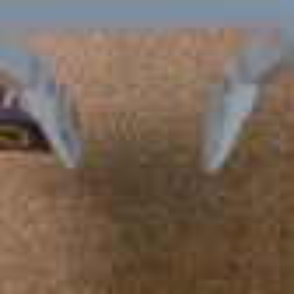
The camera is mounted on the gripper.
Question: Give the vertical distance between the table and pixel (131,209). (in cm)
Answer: It's 0.0 cm up.

